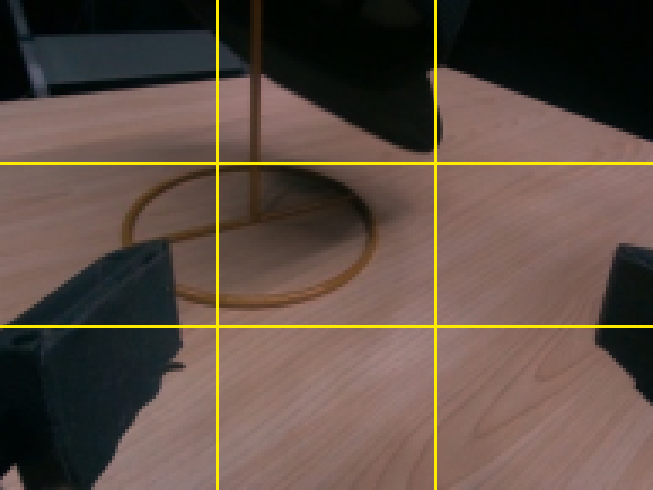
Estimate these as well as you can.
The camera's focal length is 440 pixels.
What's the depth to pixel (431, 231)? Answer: ~30.2 cm
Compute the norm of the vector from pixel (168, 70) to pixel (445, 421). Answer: ~176.7 cm
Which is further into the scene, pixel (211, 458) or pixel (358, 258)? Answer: Pixel (358, 258)
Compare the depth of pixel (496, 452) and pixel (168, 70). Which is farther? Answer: Pixel (168, 70)
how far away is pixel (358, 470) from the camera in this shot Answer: ~16.4 cm
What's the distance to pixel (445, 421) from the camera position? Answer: ~18.2 cm
